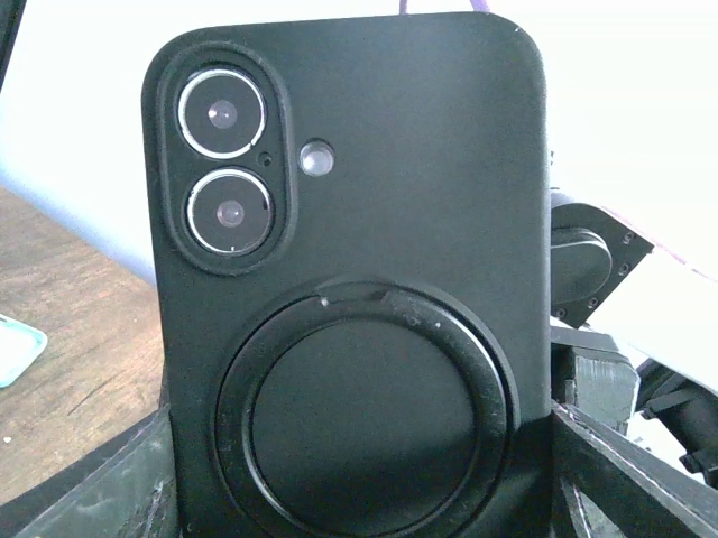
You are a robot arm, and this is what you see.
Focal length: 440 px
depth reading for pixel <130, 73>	610 mm
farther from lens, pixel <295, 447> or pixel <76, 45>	pixel <76, 45>
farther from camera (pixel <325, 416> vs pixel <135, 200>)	pixel <135, 200>
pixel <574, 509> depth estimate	77 mm
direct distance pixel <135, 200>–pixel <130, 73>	179 mm
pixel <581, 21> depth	494 mm
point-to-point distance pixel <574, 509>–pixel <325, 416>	47 mm
